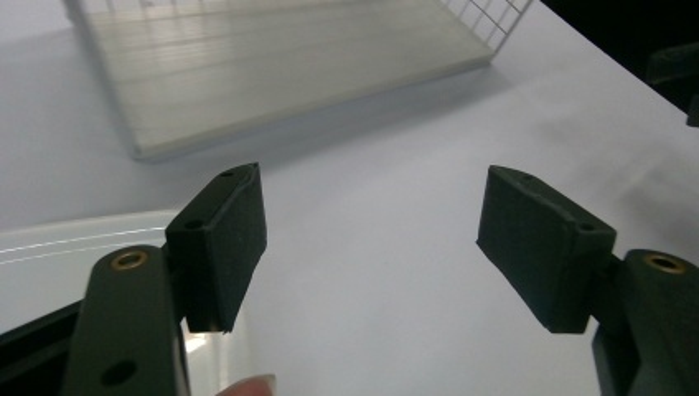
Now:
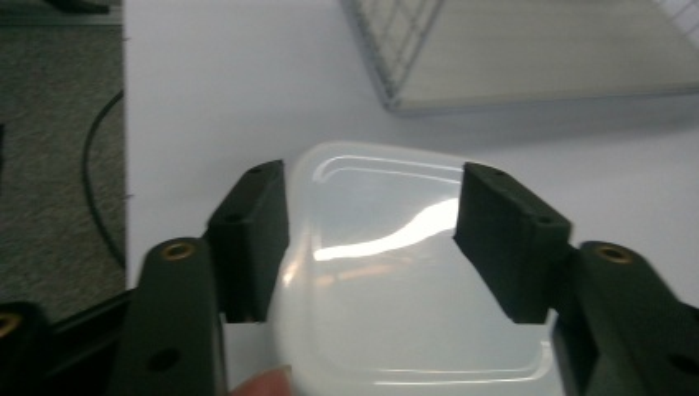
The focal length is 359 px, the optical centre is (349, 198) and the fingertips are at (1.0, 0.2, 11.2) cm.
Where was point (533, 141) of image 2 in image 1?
[311, 150]
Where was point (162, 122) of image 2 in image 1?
out of view
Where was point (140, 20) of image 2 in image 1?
out of view
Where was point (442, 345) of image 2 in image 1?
out of view
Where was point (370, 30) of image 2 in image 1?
[109, 78]
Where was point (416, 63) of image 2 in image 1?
[161, 103]
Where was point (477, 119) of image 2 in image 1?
[245, 144]
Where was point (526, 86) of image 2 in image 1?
[294, 99]
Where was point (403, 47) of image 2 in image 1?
[147, 88]
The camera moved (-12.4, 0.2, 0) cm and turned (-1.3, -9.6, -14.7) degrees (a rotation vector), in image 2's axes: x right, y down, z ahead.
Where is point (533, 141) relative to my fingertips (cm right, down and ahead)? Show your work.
In image 1: (311, 150)
Lens distortion: small
Corrected for the turn = (311, 150) rotated by (1.3, 9.6, 14.7) degrees = (385, 141)
Parallax in x = 385 - 533 = -148 px
Pixels from centre = 385 - 349 = 36 px
Depth = (focal length * move right - pixels from centre * move ahead) / parallax = (359 * (-12.4) - 36 * 0) / (-148) = (-4451.6 - 0) / (-148) = -4451.6 / (-148) = 30.1 cm
Right of the camera = (x - centre x) * depth / focal length = (533 - 349) * 30.1 / 359 = 15.4 cm
Down from the camera = (y - centre y) * depth / focal length = (141 - 198) * 30.1 / 359 = -4.8 cm
Offset = (right, down, depth) - fingertips = (15.4, -4.8, 30.1) - (1.0, 0.2, 11.2) = (14.4, -5.0, 18.9) cm
If I closed now, would that point be between the fingertips? no
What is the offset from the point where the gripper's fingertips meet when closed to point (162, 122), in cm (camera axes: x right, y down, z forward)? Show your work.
In image 1: out of view, so can't triangulate
Depth by eye: about 22.2 cm
Right of the camera = (x - centre x) * depth / focal length = (162 - 349) * 22.2 / 359 = -11.6 cm
Down from the camera = (y - centre y) * depth / focal length = (122 - 198) * 22.2 / 359 = -4.7 cm
Offset = (right, down, depth) - fingertips = (-11.6, -4.7, 22.2) - (1.0, 0.2, 11.2) = (-12.6, -4.9, 11.0) cm
If I closed now, would that point be between the fingertips? no
